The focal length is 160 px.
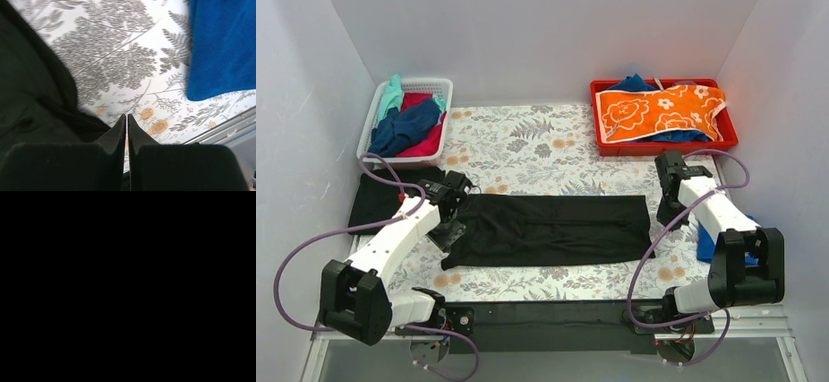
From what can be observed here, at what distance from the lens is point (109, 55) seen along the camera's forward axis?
171 millimetres

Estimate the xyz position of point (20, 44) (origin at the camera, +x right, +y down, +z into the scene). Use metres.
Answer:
(-0.098, -0.048, 0.141)

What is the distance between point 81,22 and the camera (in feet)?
0.48

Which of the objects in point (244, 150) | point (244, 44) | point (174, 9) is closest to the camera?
point (174, 9)

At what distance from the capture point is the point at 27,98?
0.17m

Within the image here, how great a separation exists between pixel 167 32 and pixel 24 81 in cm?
15.9

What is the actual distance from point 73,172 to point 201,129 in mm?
293

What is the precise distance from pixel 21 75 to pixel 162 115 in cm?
18.6

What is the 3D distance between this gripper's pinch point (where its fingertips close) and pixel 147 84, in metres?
0.07

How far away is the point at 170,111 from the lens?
238 mm

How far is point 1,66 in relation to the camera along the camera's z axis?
0.15 meters

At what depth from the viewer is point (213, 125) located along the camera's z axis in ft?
0.93

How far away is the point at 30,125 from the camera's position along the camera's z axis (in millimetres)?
178

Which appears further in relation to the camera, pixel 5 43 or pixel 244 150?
pixel 244 150

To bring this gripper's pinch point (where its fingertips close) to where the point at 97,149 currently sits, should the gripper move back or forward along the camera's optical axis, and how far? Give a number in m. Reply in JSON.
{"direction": "back", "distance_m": 0.114}

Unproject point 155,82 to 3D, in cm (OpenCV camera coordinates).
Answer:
(3.5, -1.9, 20.3)

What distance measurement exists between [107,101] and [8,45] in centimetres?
11.5

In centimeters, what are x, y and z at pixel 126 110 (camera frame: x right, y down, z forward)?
(-0.2, 1.9, 21.8)

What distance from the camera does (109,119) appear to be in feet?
0.72

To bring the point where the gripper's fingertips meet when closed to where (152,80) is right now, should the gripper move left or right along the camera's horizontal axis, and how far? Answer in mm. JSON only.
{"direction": "right", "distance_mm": 33}

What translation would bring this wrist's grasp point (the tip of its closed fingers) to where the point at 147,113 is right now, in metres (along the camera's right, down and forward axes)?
(0.029, 0.004, 0.079)

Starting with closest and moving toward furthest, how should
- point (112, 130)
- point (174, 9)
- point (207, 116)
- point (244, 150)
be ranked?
1. point (112, 130)
2. point (174, 9)
3. point (207, 116)
4. point (244, 150)

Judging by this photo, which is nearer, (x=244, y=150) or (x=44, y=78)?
(x=44, y=78)

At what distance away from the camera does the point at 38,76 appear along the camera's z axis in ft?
0.51

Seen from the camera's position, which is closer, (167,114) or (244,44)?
(244,44)

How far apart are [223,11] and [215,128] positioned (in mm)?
209

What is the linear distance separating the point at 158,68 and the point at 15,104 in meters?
0.17
